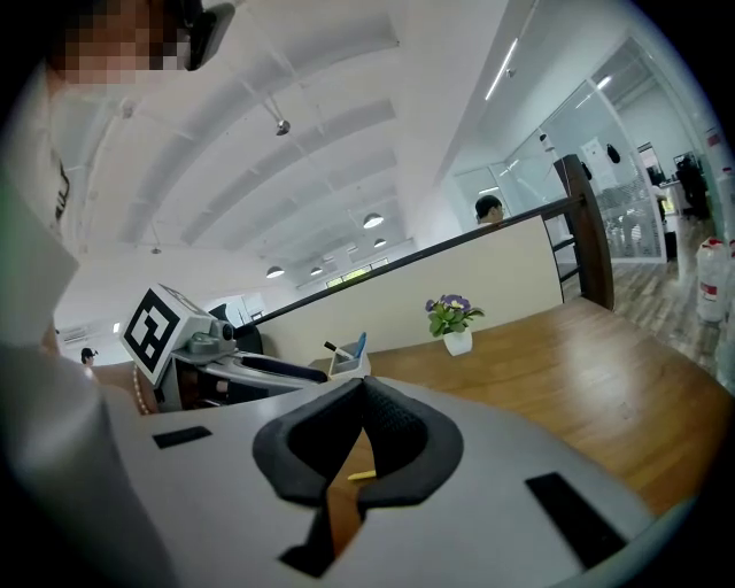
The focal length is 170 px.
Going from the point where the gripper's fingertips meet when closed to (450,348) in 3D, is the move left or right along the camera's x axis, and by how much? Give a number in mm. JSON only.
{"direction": "right", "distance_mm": 210}

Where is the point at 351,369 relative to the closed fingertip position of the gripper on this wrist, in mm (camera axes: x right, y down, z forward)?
(-31, 157, 326)

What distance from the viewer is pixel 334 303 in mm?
714

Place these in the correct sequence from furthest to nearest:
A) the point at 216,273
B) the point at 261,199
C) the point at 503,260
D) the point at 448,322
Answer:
the point at 216,273 → the point at 261,199 → the point at 503,260 → the point at 448,322

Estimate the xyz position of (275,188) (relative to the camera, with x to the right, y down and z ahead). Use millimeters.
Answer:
(-1872, -2069, 3014)

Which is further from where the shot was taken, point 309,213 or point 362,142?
point 309,213

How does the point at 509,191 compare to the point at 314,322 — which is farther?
the point at 509,191

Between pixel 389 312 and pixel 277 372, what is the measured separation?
1.779 ft

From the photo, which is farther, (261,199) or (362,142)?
(261,199)

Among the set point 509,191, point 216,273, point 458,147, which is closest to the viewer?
point 458,147

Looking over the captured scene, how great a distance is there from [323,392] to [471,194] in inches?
154.90

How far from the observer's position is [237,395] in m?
0.102

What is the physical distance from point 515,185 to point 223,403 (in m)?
4.386

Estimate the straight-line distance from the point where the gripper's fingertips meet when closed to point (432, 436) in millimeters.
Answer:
66

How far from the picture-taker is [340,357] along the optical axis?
1.627ft

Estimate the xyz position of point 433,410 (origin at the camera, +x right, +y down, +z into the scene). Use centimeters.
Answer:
(2.9, 5.3, 6.4)

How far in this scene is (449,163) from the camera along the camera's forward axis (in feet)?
6.669

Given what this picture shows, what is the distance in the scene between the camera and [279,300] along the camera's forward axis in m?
5.336

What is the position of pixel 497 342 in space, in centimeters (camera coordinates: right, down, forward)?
(31.1, 12.6, 34.2)

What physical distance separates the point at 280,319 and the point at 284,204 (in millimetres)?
3816

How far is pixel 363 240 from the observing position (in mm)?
5672

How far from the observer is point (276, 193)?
123.66 inches

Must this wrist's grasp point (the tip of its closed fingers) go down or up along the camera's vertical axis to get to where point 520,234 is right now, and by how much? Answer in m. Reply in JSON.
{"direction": "up", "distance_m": 0.292}

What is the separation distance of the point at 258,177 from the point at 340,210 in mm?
2323

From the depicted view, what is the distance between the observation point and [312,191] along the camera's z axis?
352.2cm

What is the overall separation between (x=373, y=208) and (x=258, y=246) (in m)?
3.542

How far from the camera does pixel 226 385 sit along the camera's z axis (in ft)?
0.330
